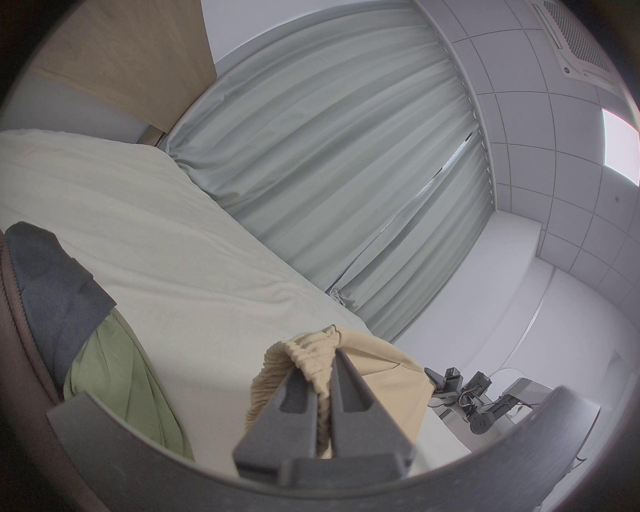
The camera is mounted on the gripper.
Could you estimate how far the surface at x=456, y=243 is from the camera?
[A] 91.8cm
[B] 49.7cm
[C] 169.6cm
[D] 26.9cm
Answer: [C]
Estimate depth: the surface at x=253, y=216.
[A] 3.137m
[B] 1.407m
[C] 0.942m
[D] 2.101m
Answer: [C]
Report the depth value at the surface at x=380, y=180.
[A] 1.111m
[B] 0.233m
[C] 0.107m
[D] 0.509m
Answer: [A]
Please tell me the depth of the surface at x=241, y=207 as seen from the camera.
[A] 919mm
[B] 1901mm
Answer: [A]
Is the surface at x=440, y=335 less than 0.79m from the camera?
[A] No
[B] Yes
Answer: [A]
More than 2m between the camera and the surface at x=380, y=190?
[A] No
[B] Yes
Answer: [A]
